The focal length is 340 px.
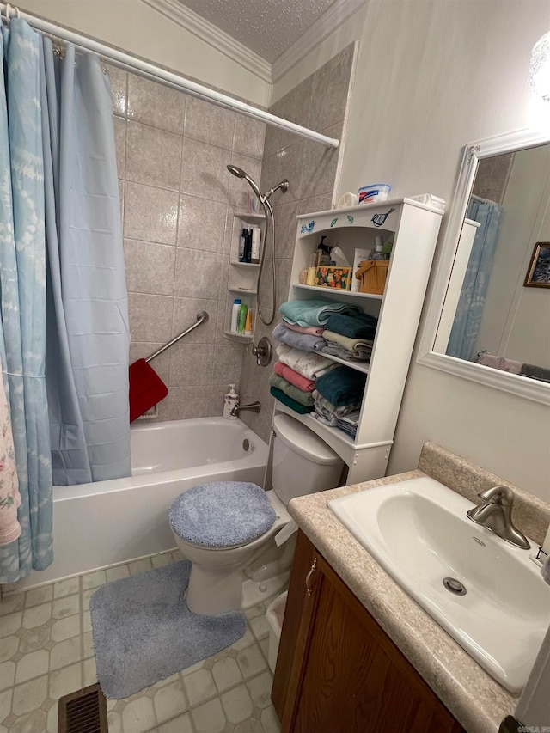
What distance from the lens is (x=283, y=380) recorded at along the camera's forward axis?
148 centimetres

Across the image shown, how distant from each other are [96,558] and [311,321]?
1438 millimetres

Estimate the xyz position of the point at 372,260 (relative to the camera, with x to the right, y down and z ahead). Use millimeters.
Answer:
(325, -352, 1141)

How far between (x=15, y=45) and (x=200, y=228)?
1068 millimetres

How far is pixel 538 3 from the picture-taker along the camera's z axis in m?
0.85

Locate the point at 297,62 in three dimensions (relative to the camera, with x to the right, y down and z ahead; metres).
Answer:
(0.12, -1.56, 1.76)

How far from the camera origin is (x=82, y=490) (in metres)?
1.49

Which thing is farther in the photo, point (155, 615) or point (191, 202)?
point (191, 202)

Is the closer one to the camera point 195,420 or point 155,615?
point 155,615

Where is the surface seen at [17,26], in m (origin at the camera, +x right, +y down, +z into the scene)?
(-0.78, -1.03, 1.04)

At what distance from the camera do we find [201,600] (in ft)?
4.59

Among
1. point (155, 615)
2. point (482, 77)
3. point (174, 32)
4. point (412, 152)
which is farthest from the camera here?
point (174, 32)

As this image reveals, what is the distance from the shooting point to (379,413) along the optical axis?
46.8 inches

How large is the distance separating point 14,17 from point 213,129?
1.05 meters

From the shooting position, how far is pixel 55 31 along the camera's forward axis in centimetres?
101

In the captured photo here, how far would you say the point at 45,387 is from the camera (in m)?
1.25

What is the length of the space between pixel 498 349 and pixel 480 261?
0.86 feet

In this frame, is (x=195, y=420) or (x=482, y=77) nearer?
(x=482, y=77)

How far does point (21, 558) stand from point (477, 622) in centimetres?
151

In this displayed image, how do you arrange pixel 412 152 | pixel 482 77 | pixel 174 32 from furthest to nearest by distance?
pixel 174 32
pixel 412 152
pixel 482 77

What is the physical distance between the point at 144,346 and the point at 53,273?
82 cm

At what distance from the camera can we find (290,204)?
184cm

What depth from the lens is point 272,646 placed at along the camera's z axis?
1204mm
